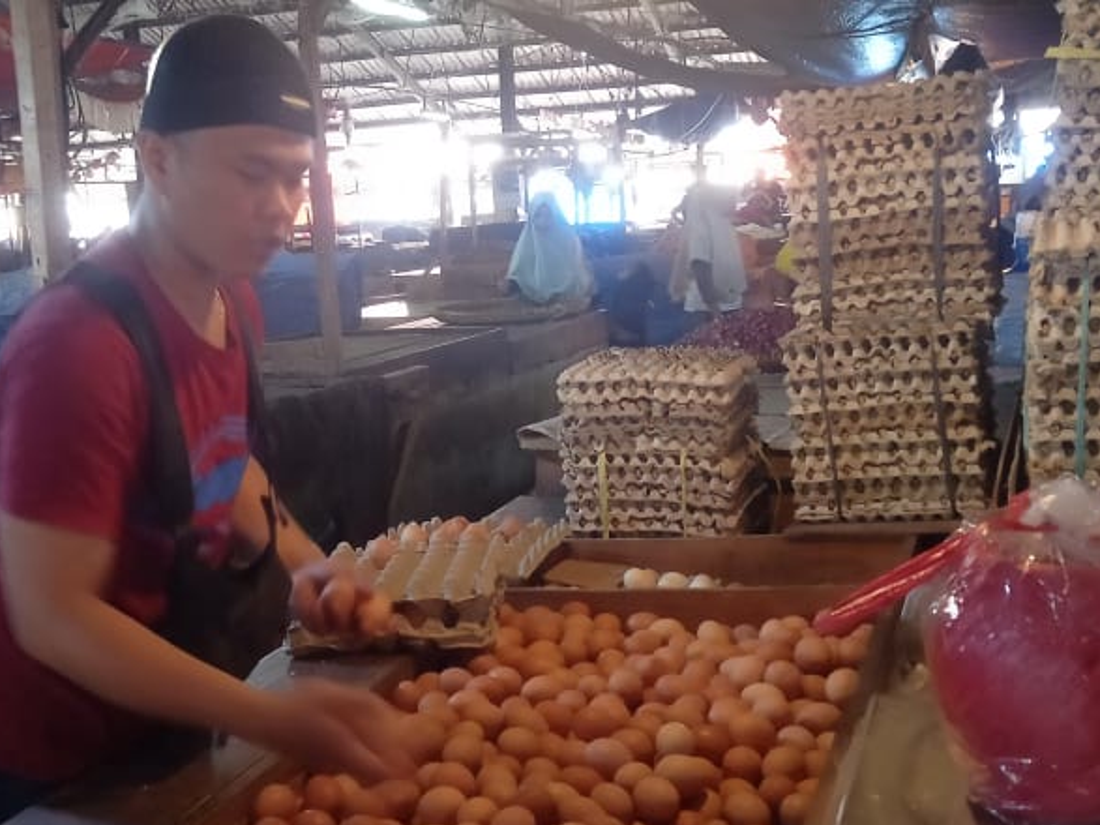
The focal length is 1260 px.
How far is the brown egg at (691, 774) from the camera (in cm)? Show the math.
Edge pixels: (668, 755), (707, 790)
Real size ≈ 9.5 cm
Size in the image = sqrt((707 - 668)^2 + (790 - 755)^2) = 52 px
Depth = focal length * real size / size in the image = 1260 * 9.5 / 52 = 230.2 cm
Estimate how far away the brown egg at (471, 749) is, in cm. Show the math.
Edge pixels: (445, 741), (493, 757)
Real size ≈ 9.3 cm
Size in the image = sqrt((493 - 445)^2 + (757 - 741)^2) = 51 px
Depth = focal length * real size / size in the image = 1260 * 9.3 / 51 = 229.8 cm
